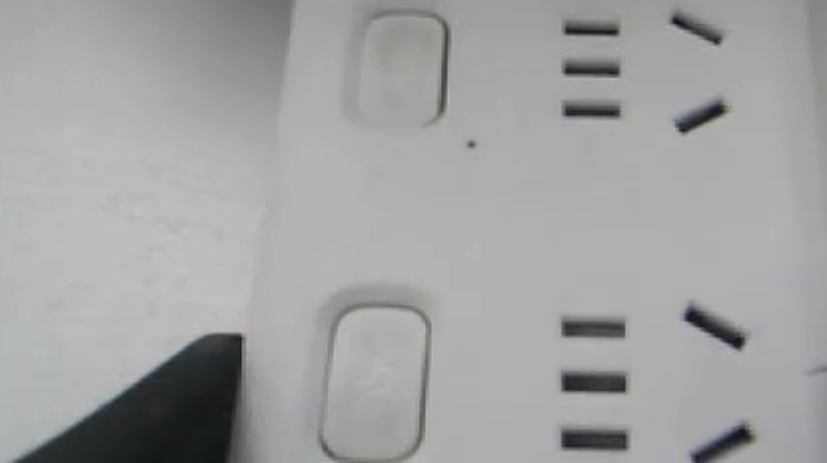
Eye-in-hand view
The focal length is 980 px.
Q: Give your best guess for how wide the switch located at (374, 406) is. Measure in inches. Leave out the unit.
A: 0.4
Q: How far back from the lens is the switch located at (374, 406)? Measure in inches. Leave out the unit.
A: 4.3
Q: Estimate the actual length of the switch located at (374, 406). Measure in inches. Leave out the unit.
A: 0.7
